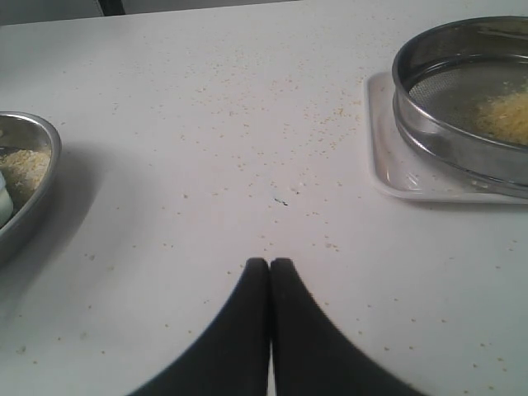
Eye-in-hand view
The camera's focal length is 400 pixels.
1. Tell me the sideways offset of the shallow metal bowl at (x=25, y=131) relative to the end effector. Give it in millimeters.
Left 230 mm
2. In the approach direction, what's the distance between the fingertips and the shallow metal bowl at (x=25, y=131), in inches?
11.2 in
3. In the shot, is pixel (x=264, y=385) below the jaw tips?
Yes
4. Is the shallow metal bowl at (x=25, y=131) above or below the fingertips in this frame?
Above
